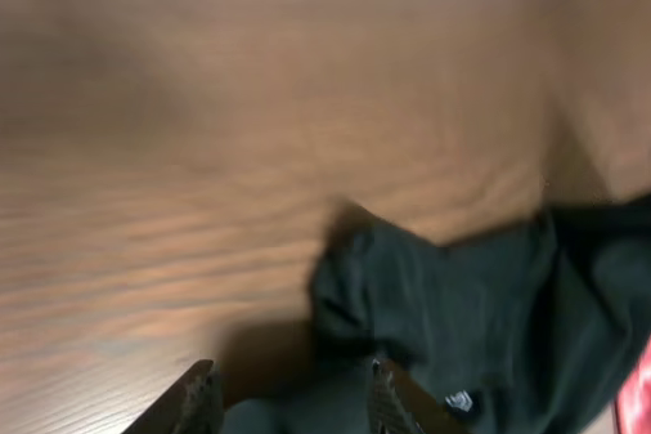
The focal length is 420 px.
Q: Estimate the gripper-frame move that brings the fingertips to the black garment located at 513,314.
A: Right: 202 mm, down: 164 mm, forward: 240 mm
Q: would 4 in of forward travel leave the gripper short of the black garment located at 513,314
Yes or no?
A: Yes
